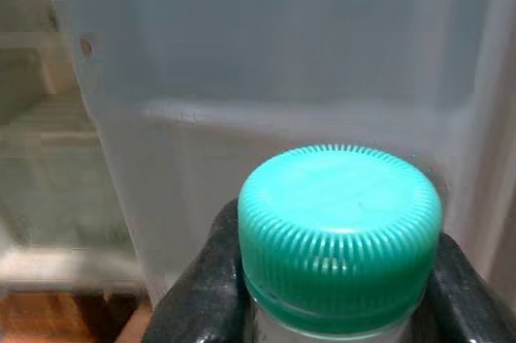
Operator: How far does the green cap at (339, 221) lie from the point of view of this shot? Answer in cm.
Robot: around 5.8 cm
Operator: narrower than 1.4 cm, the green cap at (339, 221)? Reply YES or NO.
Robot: NO
